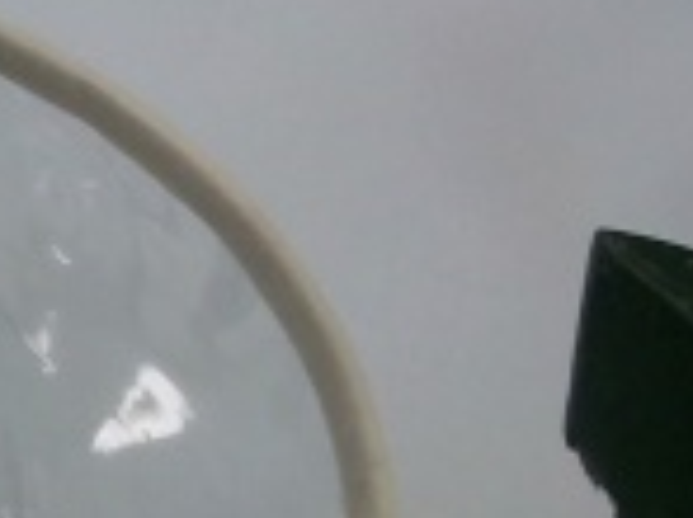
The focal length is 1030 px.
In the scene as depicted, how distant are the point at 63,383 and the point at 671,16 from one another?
432 millimetres

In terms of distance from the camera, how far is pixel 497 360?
0.439 meters

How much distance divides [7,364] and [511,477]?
7.76 inches

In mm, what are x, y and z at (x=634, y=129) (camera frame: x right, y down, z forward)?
(140, -66, 556)

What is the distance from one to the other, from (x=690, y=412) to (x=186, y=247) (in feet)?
1.048

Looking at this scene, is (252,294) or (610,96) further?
(610,96)

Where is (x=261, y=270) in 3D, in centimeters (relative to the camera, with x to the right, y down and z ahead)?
(-1.2, 0.2, 14.3)

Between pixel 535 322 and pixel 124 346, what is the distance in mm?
184

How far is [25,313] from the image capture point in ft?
1.148

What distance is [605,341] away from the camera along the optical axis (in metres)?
0.100

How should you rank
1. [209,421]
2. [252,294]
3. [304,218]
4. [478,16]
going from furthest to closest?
[478,16], [304,218], [252,294], [209,421]

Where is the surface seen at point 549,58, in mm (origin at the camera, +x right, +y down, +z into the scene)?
(100, -103, 555)

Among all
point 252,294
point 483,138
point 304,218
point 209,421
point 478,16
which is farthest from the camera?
point 478,16

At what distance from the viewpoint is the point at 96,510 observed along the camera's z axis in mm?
328

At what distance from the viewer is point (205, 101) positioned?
438 mm

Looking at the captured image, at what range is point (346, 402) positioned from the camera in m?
0.135

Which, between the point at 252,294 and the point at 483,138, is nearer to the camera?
the point at 252,294

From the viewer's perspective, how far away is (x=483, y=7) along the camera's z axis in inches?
21.83

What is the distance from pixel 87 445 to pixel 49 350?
3.6 cm

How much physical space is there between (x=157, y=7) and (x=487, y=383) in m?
0.216

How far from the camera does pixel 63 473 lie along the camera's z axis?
1.079ft

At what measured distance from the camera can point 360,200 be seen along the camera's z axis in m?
0.449
